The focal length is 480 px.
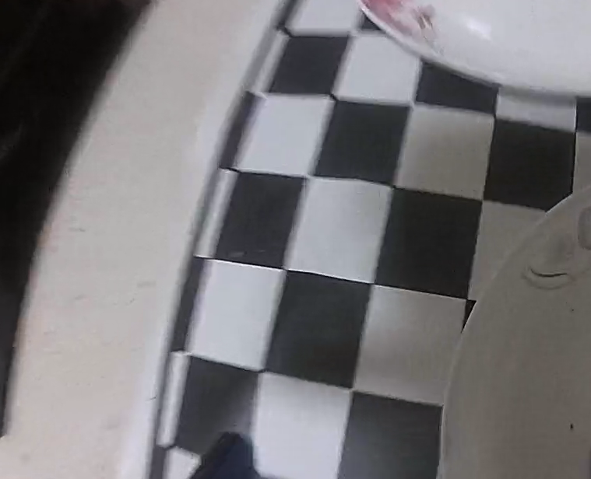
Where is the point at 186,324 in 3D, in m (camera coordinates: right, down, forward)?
(-0.063, 0.046, 0.266)

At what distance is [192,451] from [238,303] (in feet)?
0.281

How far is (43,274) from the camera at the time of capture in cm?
30.8

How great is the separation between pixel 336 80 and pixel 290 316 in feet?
0.474

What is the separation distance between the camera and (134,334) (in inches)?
10.84

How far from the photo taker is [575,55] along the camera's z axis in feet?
0.816

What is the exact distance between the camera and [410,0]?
0.287m

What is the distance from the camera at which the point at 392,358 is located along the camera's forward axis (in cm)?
22.6

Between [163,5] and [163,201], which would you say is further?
[163,5]

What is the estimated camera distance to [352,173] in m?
0.263

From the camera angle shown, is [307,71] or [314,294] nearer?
[314,294]

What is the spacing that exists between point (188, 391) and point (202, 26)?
0.257 metres

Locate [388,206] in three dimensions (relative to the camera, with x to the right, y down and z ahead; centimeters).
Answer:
(4.8, -1.8, 24.9)

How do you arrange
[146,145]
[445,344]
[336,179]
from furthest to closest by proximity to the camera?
[146,145]
[336,179]
[445,344]

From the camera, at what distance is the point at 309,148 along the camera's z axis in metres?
0.276

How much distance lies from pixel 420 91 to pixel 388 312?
0.132 metres

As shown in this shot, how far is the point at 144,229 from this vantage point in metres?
0.294

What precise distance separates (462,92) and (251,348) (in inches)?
7.36

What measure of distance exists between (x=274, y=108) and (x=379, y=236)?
0.109 metres

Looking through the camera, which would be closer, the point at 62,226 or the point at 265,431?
the point at 265,431

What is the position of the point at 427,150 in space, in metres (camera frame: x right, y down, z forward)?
(0.071, -0.050, 0.255)

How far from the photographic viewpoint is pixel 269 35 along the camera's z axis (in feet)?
1.035

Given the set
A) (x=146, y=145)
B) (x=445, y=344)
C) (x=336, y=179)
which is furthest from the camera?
(x=146, y=145)
